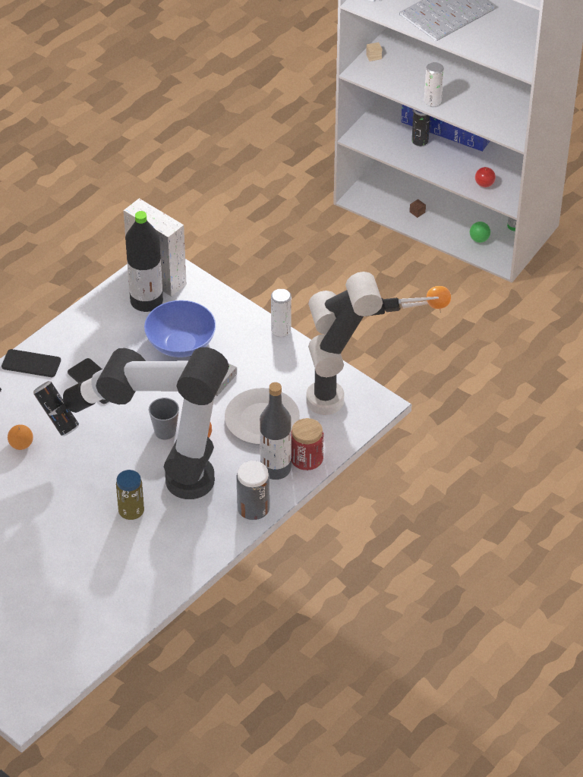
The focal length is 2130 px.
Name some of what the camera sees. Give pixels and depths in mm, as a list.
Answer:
- can [51,404]: 5220 mm

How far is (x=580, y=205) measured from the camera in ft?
22.69

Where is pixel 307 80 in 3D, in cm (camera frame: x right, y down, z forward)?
(5.6, -105.9, 733.2)

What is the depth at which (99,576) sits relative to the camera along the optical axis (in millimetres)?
5075

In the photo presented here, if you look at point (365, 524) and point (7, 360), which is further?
point (365, 524)

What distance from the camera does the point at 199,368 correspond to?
4918 millimetres

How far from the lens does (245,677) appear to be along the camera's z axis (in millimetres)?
5678

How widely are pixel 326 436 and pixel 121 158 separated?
201.4 centimetres

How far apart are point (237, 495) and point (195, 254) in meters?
1.75

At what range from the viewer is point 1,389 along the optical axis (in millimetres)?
5472

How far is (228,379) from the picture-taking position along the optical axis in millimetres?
5479

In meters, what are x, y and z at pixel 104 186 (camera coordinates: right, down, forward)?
(-0.612, -0.661, 6.971)

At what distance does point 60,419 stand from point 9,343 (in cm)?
131.9

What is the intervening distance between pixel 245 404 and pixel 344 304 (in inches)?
16.44

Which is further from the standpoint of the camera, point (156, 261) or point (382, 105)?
point (382, 105)

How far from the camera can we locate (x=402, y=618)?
228.65 inches

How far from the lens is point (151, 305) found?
18.537 ft

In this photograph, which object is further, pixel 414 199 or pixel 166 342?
pixel 414 199
